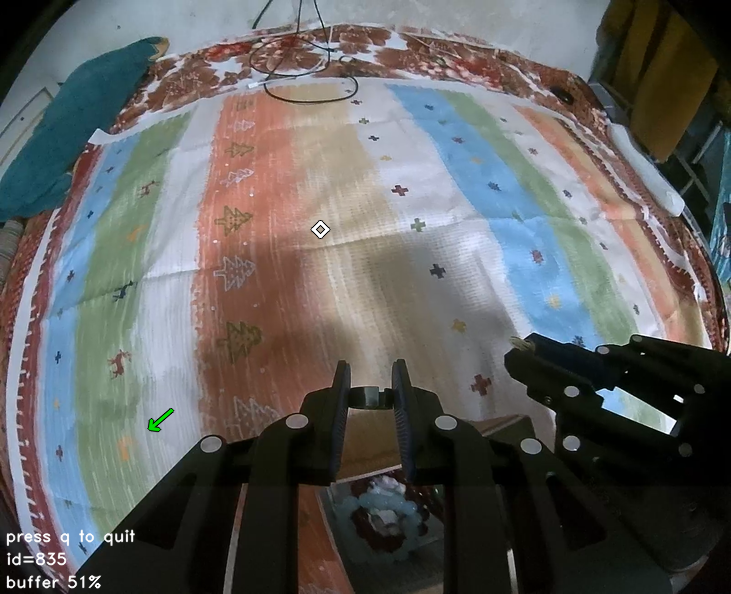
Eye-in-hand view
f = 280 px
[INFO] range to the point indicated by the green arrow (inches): 6.5
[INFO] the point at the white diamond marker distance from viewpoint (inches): 10.8
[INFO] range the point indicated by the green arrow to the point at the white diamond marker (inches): 9.8
